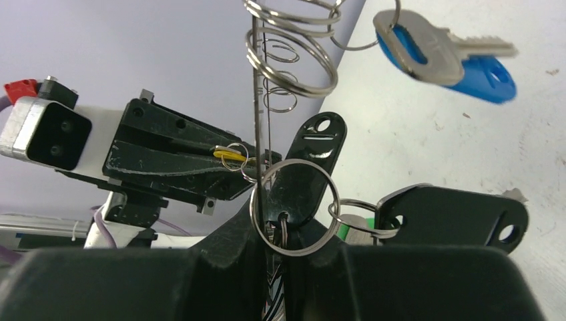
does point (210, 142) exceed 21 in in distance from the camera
nope

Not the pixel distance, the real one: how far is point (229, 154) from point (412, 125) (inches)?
13.6 in

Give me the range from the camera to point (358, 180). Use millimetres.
551 mm

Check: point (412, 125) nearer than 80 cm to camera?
yep

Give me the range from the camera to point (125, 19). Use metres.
0.573 m

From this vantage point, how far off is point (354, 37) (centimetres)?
66.1 cm

